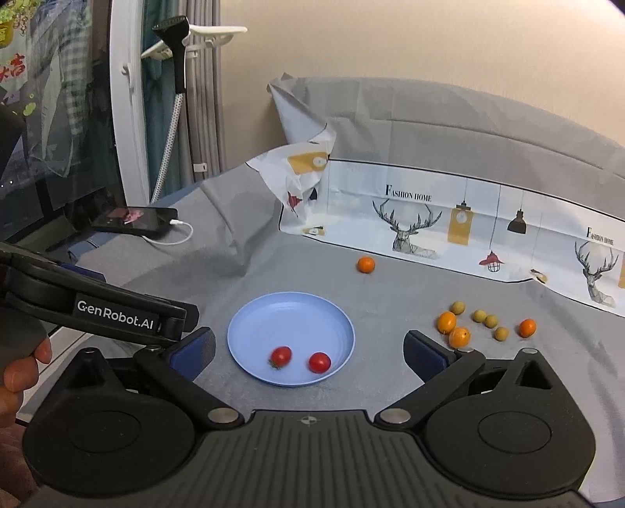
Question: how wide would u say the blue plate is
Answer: about 194 mm

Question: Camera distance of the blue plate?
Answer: about 478 mm

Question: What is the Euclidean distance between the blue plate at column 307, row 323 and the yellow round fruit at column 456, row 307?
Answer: about 285 mm

